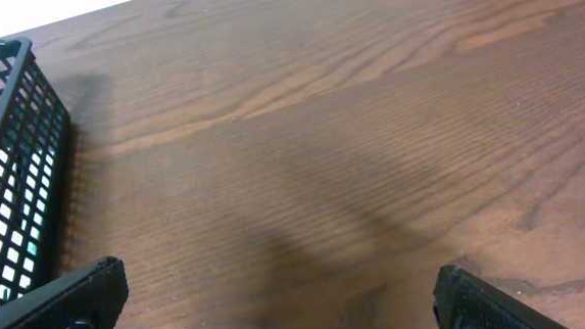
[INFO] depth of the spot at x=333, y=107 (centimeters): 30.7
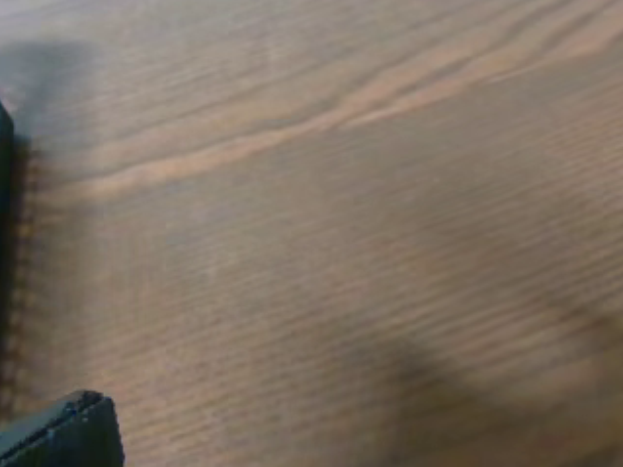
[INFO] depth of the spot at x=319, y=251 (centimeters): 27.1
